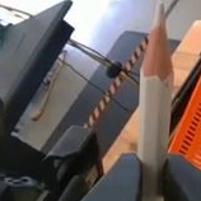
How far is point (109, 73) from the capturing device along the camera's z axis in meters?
1.456

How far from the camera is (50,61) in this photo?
0.978m

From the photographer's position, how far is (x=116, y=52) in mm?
3128

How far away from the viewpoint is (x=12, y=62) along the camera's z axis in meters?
1.057

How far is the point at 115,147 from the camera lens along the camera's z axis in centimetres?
73.2

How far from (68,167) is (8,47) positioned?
1.028m

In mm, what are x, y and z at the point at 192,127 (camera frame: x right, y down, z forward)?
(122, 36, 541)

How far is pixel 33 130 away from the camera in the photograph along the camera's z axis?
346.7 centimetres

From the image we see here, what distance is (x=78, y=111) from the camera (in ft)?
9.791

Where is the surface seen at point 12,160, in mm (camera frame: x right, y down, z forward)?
(-196, 134, 931)

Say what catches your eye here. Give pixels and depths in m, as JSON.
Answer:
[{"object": "long whitish wooden pencil", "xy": [150, 122], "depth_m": 0.099}]

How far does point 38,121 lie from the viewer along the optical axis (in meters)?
3.470
